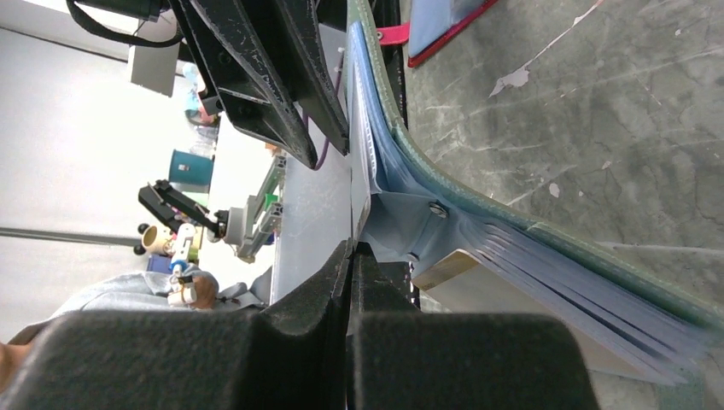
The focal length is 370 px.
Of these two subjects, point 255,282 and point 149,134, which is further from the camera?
point 149,134

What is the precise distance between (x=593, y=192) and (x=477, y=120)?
4.14 inches

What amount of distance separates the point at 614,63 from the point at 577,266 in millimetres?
114

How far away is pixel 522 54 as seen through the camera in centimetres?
23.0

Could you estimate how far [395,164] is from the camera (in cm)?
13.1

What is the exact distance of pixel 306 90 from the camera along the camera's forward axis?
176 mm

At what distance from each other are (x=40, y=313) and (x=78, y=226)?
1.751 ft

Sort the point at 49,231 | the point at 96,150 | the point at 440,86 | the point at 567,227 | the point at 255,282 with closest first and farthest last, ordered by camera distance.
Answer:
the point at 567,227, the point at 440,86, the point at 255,282, the point at 49,231, the point at 96,150

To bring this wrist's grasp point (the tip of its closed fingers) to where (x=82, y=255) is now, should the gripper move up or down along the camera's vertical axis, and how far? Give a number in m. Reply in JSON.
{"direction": "down", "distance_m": 0.311}

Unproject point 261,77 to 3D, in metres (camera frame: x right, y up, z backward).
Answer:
(-0.048, 0.057, -0.166)

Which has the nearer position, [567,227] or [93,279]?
[567,227]

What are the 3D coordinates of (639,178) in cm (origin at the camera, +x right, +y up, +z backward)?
(11.5, 1.1, -15.6)

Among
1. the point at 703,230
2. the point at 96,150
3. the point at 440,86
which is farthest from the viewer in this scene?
the point at 96,150

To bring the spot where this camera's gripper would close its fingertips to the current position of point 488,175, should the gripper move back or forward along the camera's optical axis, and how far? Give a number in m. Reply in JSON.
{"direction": "forward", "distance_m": 0.091}

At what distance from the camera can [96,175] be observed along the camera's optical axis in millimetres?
2428

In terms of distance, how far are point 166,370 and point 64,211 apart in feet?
9.716

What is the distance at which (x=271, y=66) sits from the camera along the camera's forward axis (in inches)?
6.63

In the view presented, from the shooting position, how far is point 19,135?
228.6 centimetres

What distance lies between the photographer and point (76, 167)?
7.823 feet

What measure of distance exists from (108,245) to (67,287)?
316 millimetres

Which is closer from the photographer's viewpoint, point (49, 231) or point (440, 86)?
point (440, 86)

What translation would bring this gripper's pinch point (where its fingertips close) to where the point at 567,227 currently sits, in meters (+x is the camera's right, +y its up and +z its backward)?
(0.105, 0.007, -0.034)

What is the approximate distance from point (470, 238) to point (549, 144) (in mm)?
99

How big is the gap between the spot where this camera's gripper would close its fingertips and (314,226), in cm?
42.7

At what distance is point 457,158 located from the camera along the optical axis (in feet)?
0.901

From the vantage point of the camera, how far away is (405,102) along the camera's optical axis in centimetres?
36.6

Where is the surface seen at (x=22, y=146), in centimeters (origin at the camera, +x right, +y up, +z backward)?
(-215.2, 35.3, -228.0)
